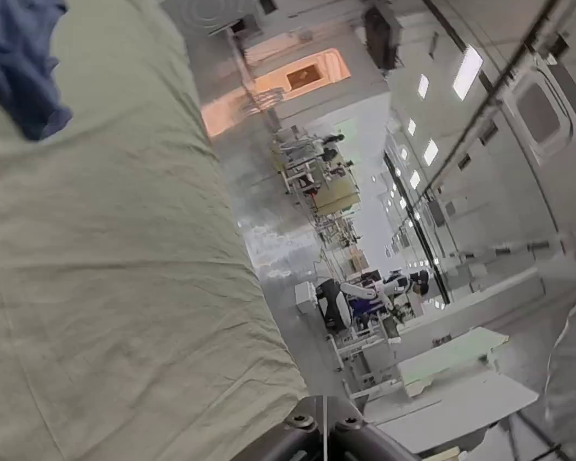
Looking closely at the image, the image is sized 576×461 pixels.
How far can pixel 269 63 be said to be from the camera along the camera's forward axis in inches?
245.11

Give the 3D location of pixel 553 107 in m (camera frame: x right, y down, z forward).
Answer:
(2.533, -1.333, 2.157)

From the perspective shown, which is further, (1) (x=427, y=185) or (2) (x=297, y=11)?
(1) (x=427, y=185)

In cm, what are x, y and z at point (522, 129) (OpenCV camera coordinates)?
(265.9, -127.9, 282.0)

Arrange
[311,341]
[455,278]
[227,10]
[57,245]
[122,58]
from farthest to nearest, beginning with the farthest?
[455,278], [311,341], [227,10], [122,58], [57,245]

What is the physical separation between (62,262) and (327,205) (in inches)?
253.51

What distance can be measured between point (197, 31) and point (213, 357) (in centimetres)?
273.1

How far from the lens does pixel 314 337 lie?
3416mm

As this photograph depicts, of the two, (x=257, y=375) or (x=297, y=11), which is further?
(x=297, y=11)

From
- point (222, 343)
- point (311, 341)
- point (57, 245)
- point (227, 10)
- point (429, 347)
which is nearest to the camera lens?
point (57, 245)

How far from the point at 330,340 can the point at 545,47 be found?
14.789ft

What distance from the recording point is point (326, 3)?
5.345 m

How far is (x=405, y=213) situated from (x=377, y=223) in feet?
2.413

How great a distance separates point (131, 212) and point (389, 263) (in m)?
7.149

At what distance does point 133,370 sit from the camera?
36.3 cm

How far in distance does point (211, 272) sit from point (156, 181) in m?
0.251

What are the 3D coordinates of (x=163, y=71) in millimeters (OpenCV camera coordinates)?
(-437, -550, 944)

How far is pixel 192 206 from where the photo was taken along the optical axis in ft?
2.612

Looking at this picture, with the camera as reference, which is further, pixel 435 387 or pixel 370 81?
pixel 370 81

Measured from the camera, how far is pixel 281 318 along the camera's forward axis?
269.7cm

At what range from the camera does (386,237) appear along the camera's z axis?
7.201 m

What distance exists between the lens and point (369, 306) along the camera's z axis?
3.958 metres

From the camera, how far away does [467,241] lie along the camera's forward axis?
21.999 ft
